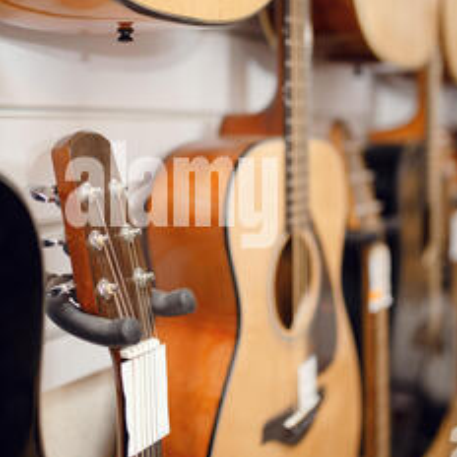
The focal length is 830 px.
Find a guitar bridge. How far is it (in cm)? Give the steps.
Position in the image: (292, 422)
Endpoints: (262, 442), (324, 398)
Span in pixels = sqrt((324 - 262)^2 + (442 - 398)^2) = 76 px
Actual span ≈ 9.7 cm
Depth = focal length * actual span / span in pixels = 830 * 9.7 / 76 = 105.9 cm
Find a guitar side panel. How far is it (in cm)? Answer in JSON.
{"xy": [211, 314], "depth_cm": 98.8}
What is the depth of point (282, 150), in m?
1.071
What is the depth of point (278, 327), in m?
1.060
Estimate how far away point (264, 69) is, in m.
1.152
